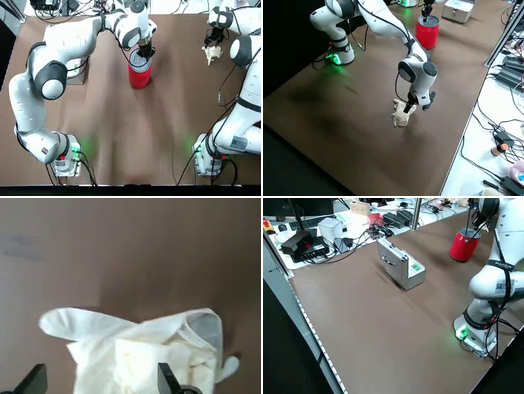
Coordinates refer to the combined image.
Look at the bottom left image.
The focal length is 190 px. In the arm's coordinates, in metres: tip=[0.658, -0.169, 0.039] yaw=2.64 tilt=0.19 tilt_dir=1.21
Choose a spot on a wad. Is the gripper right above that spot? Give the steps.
Wad: pixel (143, 352)
Where the gripper would land: (104, 347)
Error right in the image ≈ 0.035 m
Error up in the image ≈ 0.002 m
Image right, in the arm's axes = (cos(yaw), sin(yaw)) = (cos(2.64), sin(2.64)) = (-0.877, 0.481)
Image up, in the arm's axes = (-sin(yaw), cos(yaw)) = (-0.481, -0.877)
Move = error right * image right + error up * image up = 0.035 * (-0.877, 0.481) + 0.002 * (-0.481, -0.877) = (-0.032, 0.015) m
Goal = tip + move = (0.658, -0.169) + (-0.032, 0.015) = (0.626, -0.154) m
Distance to move = sqrt((-0.032)^2 + 0.015^2) = 0.035 m
Lined up (within 0.02 m)? 0.035 >= 0.02, so no
